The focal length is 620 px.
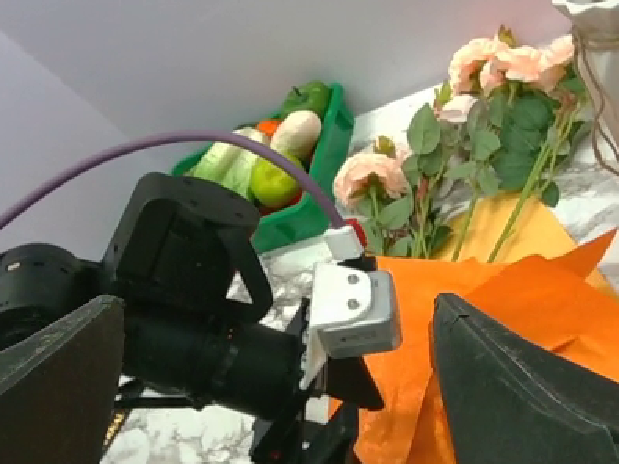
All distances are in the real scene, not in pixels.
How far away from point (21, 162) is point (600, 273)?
82.5 centimetres

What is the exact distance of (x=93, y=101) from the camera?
1044 mm

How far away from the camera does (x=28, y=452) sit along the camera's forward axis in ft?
0.319

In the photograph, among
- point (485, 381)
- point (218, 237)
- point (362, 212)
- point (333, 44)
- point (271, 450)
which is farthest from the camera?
point (333, 44)

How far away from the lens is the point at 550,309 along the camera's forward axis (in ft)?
1.434

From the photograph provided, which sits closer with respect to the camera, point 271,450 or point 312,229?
point 271,450

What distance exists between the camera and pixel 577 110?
1.937 ft

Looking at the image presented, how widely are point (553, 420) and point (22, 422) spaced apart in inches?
3.05

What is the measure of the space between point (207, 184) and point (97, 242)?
72.0 centimetres

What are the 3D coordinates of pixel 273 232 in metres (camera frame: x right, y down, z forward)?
(-0.047, 0.001, 0.792)

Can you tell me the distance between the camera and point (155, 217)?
0.327m

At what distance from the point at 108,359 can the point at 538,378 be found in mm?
91

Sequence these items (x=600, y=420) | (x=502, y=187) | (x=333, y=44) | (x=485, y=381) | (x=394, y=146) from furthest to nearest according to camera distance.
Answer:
(x=333, y=44), (x=394, y=146), (x=502, y=187), (x=485, y=381), (x=600, y=420)

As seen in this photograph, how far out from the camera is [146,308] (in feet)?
1.154

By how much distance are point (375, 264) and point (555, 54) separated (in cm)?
39.7

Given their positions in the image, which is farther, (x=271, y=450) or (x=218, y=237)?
(x=271, y=450)

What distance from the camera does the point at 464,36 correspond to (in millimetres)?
773

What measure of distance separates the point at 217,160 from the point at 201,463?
0.396 meters

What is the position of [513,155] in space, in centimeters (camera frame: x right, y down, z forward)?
(20.3, -7.6, 61.6)

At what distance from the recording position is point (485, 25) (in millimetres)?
754

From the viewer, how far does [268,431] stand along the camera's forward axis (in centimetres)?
37.2

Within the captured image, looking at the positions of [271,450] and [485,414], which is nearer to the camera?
[485,414]

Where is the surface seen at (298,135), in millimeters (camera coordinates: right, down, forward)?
(-15, -125, 801)
